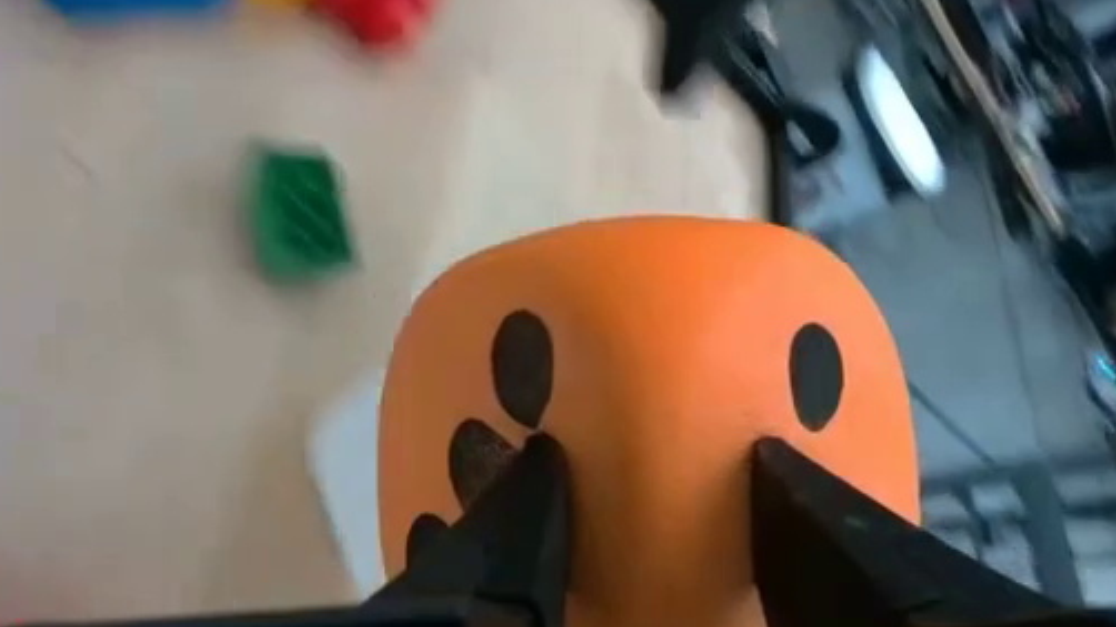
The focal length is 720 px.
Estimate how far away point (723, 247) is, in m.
0.11
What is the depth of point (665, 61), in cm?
18.7
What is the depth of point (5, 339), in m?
0.21
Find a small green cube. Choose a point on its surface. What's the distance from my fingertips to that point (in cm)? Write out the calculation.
Where the fingertips would meet: pixel (664, 469), depth ≈ 10.9 cm
Small green cube: pixel (305, 250), depth ≈ 27.2 cm
Forward = object depth - fingertip depth = 27.2 - 10.9 = 16.3 cm
Right of the fingertips ≈ -12.0 cm
Down from the fingertips ≈ -5.5 cm
Total distance = sqrt(forward^2 + right^2 + down^2) = sqrt(16.3^2 + (-12.0)^2 + (-5.5)^2) = 21.0 cm
